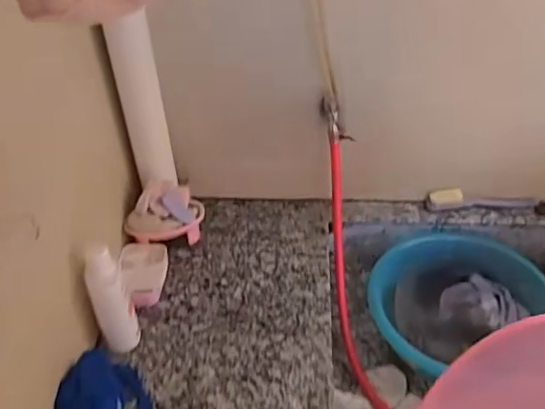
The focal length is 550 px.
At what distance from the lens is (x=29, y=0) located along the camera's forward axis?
0.40 meters

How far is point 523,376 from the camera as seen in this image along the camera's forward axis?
73.0cm

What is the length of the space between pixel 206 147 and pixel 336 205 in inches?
13.35

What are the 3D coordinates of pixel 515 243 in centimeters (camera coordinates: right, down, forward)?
(53.8, 8.8, 122.9)

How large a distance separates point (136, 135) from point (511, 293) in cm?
81.1

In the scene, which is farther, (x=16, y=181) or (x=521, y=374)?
(x=521, y=374)

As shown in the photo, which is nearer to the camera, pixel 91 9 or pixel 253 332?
pixel 91 9

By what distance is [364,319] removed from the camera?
3.856 ft

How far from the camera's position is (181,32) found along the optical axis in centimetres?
112.6

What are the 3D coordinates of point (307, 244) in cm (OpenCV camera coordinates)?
(7.1, 8.2, 110.6)

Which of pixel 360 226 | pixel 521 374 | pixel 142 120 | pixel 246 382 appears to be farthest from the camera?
pixel 360 226

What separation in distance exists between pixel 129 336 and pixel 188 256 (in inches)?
9.06

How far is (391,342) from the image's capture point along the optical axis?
3.439 ft

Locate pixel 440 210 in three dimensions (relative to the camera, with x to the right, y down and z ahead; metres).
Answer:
(0.351, 0.013, 1.149)

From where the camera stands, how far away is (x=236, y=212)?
1.18 meters

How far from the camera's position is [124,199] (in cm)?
103.3

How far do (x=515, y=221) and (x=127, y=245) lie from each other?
806 millimetres

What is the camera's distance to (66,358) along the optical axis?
806mm

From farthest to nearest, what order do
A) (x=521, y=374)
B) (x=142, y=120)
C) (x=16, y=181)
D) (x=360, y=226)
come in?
1. (x=360, y=226)
2. (x=142, y=120)
3. (x=521, y=374)
4. (x=16, y=181)

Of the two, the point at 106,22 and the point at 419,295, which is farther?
the point at 419,295

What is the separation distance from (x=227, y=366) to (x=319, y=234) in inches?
13.94

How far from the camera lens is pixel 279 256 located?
3.555 feet

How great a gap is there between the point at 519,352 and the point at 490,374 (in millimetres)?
48
